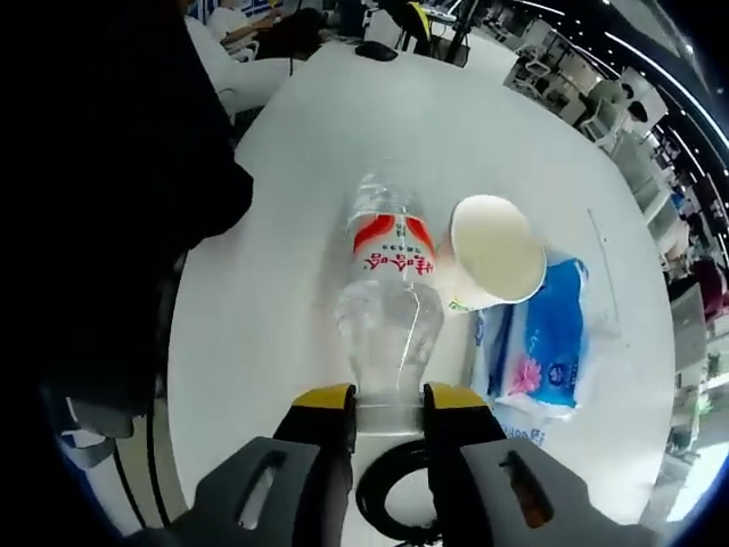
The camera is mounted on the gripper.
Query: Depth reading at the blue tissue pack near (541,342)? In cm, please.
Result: 17.0
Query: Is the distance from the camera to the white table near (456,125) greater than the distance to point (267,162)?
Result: yes
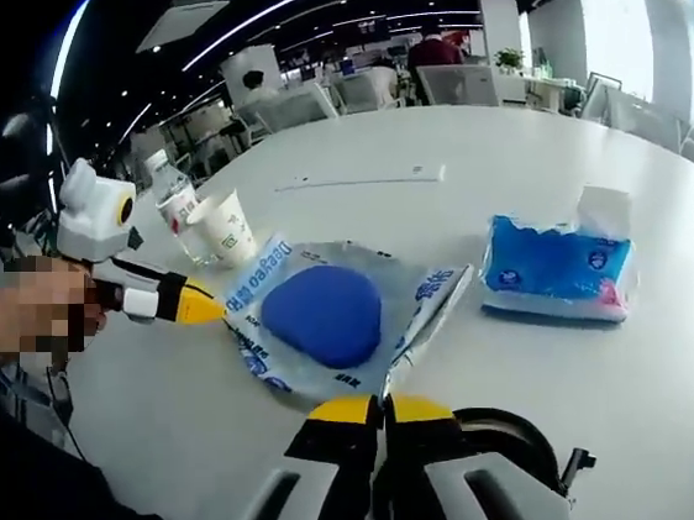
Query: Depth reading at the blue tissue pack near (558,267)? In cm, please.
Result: 15.8
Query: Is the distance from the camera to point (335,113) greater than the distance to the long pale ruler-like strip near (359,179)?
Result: yes
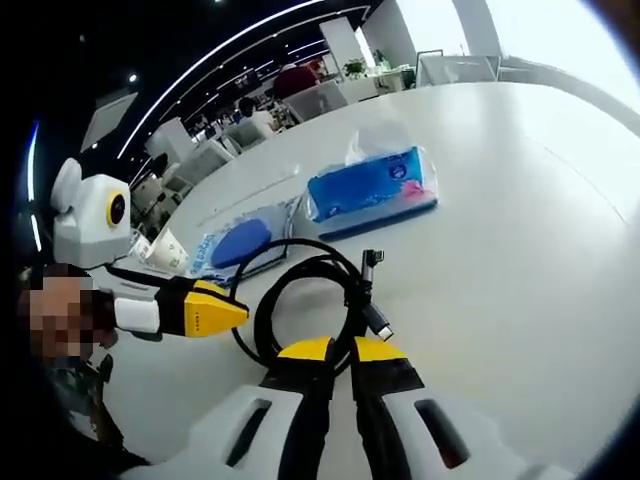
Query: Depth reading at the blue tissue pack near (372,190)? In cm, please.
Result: 22.0
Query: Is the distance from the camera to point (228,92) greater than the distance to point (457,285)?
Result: yes
